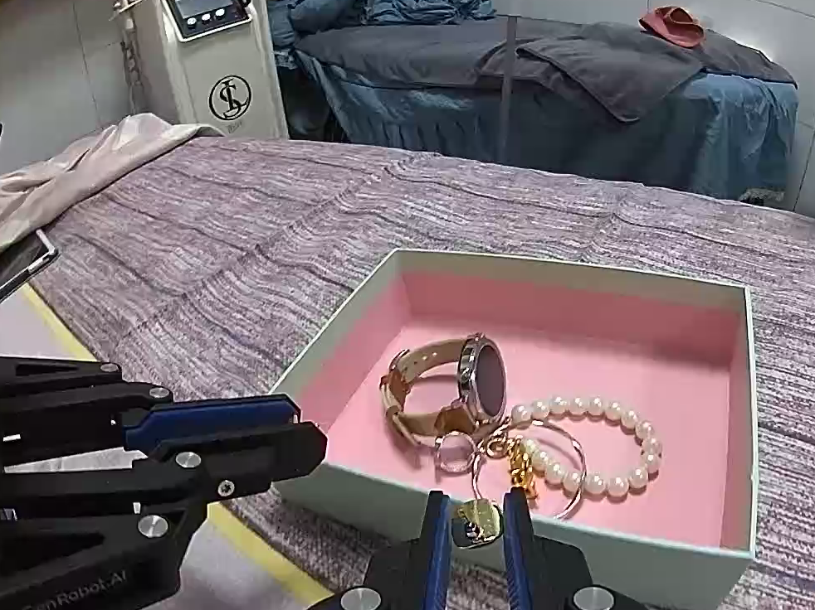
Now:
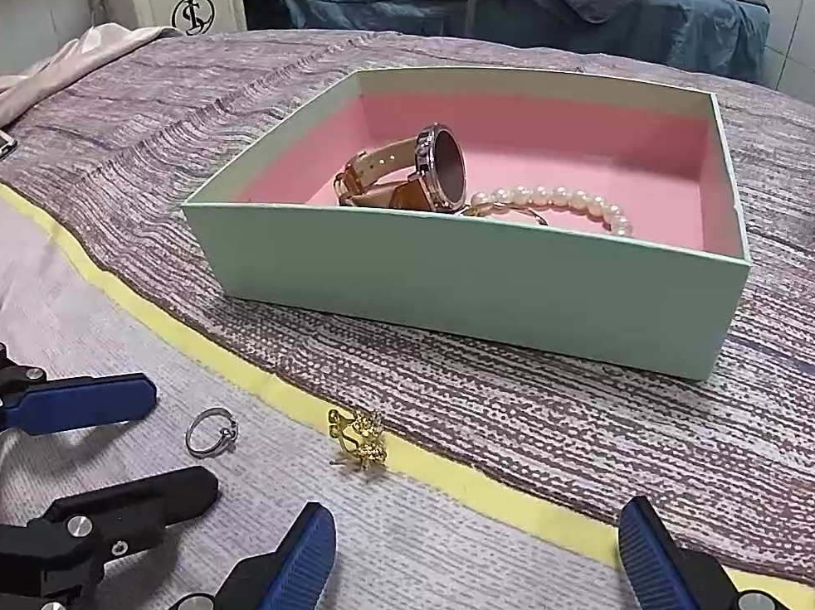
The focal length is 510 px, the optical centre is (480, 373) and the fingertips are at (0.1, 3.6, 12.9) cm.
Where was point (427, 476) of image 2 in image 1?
out of view
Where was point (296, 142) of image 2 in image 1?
[345, 335]
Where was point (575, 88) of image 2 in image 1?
[610, 280]
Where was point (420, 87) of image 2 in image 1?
[459, 270]
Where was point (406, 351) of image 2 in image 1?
[454, 584]
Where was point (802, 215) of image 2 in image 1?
out of view
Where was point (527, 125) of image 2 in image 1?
[564, 315]
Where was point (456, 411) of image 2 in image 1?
out of view
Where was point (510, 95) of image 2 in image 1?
[548, 285]
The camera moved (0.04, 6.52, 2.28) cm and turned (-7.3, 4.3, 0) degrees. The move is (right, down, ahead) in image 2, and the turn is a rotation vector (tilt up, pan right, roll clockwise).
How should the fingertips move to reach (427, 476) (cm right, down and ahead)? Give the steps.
Same point in image 1: out of view, so can't triangulate
Depth by eye ≈ 14.0 cm
Right of the camera = (x - centre x) × depth / focal length = (427 - 480) × 14.0 / 510 = -1.5 cm
Down from the camera = (y - centre y) × depth / focal length = (476 - 373) × 14.0 / 510 = 2.8 cm
Offset = (right, down, depth) - fingertips = (-1.5, 2.8, 14.0) - (0.1, 3.6, 12.9) = (-1.6, -0.8, 1.1) cm
Would the fingertips close on that exact spot? maybe
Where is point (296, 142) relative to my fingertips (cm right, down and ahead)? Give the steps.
Same point in image 1: (345, 335)
Lens distortion: too large to triangulate
Depth by eye ≈ 21.8 cm
Right of the camera ≈ -8.9 cm
Down from the camera ≈ -11.2 cm
Offset = (right, down, depth) - fingertips = (-8.9, -11.2, 21.8) - (0.1, 3.6, 12.9) = (-9.0, -14.8, 8.9) cm
Would the fingertips close on that exact spot? no
